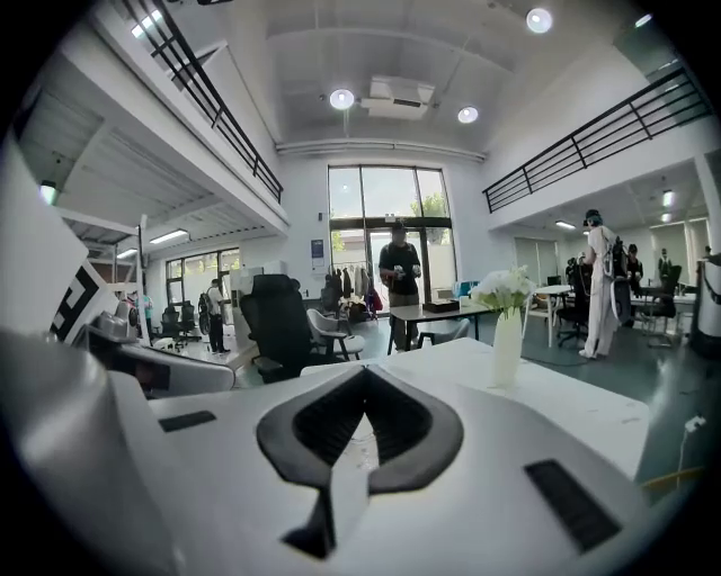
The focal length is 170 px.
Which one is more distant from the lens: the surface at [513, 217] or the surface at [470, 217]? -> surface at [470, 217]
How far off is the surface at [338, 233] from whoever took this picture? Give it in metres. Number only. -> 4.18
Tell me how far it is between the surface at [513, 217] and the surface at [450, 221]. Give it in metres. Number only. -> 1.65
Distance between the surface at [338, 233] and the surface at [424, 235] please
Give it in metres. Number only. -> 2.24
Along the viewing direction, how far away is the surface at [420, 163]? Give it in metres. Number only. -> 4.14
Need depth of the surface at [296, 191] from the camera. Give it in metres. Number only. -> 3.83
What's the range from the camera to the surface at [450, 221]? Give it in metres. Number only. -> 4.26
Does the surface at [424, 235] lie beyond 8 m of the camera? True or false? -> False.
